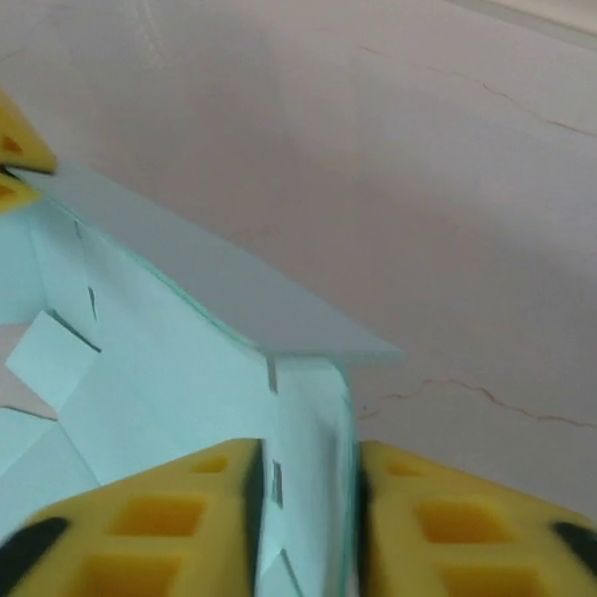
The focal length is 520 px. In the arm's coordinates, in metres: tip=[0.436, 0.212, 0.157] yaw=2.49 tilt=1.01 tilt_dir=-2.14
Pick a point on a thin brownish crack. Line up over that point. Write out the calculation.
Thin brownish crack: at (428, 383)
Spot straight below the gripper: (351, 534)
Gap right in the image ≈ 0.038 m
Gap up in the image ≈ 0.063 m
Image right, in the arm's axes = (cos(yaw), sin(yaw)) = (cos(2.49), sin(2.49)) = (-0.795, 0.606)
Image up, in the arm's axes = (-sin(yaw), cos(yaw)) = (-0.606, -0.795)
Move = gap right · image right + gap up · image up = 0.038 · (-0.795, 0.606) + 0.063 · (-0.606, -0.795) = (-0.068, -0.027) m
Target = tip + move = (0.436, 0.212) + (-0.068, -0.027) = (0.368, 0.185) m
Distance to move = √((-0.068)² + (-0.027)²) = 0.073 m
Lined up already (within 0.02 m)? 0.073 ≥ 0.02, so no
